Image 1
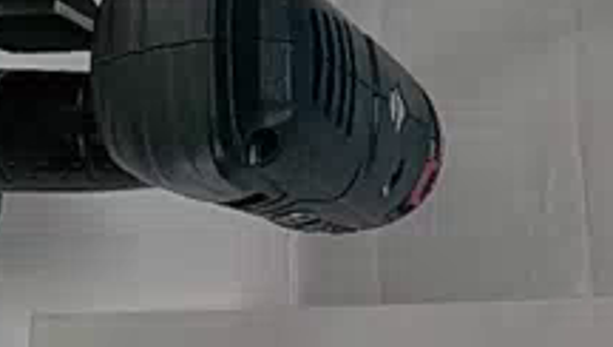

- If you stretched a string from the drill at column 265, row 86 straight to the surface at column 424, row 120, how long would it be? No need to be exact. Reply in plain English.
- The real-world distance between the drill at column 265, row 86 and the surface at column 424, row 120 is approximately 0.06m.
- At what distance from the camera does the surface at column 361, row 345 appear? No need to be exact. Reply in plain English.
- The distance from the camera to the surface at column 361, row 345 is 0.25m.
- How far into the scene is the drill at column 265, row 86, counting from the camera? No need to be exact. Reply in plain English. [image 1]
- The picture puts the drill at column 265, row 86 at a depth of 0.10m.
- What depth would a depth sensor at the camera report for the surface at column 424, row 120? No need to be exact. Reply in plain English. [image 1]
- The range from the camera to the surface at column 424, row 120 is 0.15m.
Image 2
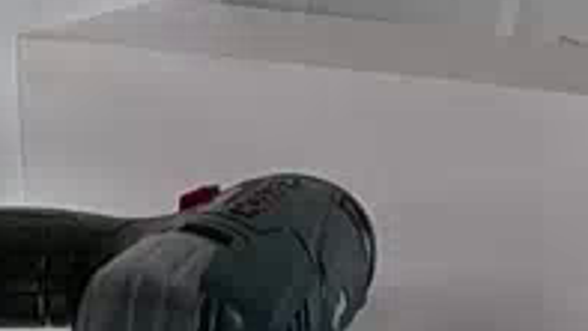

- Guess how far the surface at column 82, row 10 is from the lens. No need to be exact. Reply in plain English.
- The depth of the surface at column 82, row 10 is 0.42m.
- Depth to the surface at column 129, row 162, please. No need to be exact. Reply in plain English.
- Along the camera's viewing axis, the surface at column 129, row 162 is 0.35m out.
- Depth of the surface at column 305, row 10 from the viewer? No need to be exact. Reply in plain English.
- Judging by eye, the surface at column 305, row 10 is 0.89m from the camera.
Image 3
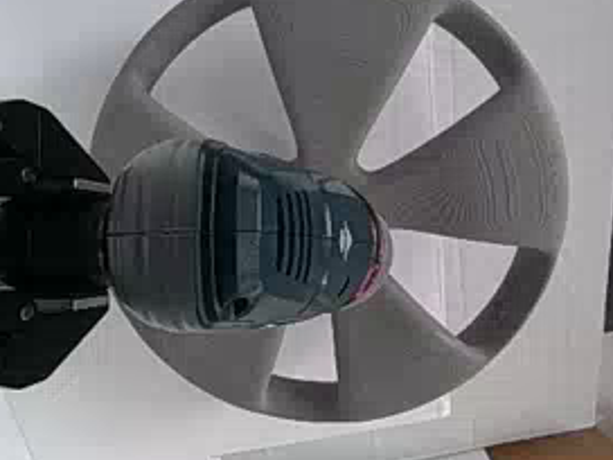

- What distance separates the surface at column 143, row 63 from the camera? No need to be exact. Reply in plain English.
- Looking through the camera, the surface at column 143, row 63 is about 0.28m away.
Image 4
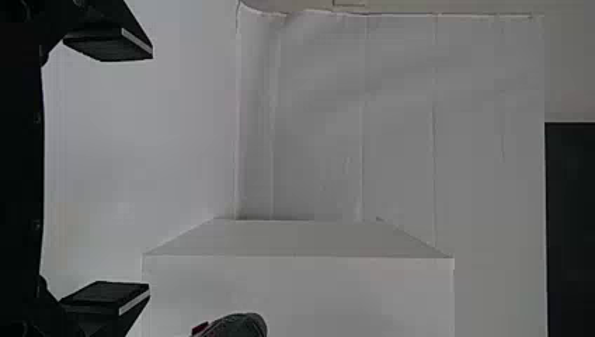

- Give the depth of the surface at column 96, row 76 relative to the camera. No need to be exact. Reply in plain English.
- The camera sees the surface at column 96, row 76 at a depth of 0.31m.
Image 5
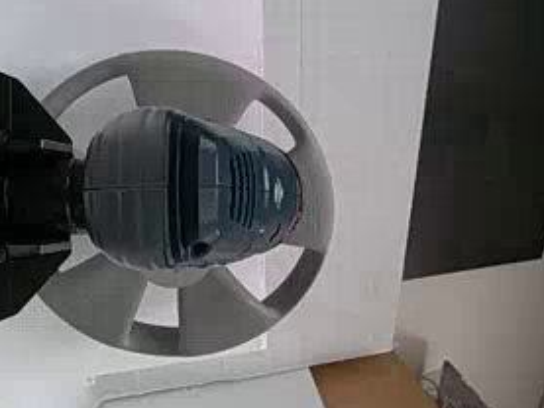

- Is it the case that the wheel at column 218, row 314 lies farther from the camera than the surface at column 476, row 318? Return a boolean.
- False
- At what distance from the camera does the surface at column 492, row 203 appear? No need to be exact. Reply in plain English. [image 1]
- Relative to the camera, the surface at column 492, row 203 sits at a depth of 0.83m.
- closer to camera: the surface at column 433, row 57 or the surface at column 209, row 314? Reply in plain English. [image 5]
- Between the surface at column 433, row 57 and the surface at column 209, row 314, the one that comes first in depth is the surface at column 209, row 314.
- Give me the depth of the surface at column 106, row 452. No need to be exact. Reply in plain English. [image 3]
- The estimated depth of the surface at column 106, row 452 from the camera is 0.44m.
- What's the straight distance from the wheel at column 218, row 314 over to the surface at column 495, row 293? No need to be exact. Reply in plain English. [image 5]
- Measured point to point, the wheel at column 218, row 314 and the surface at column 495, row 293 are 1.50m apart.
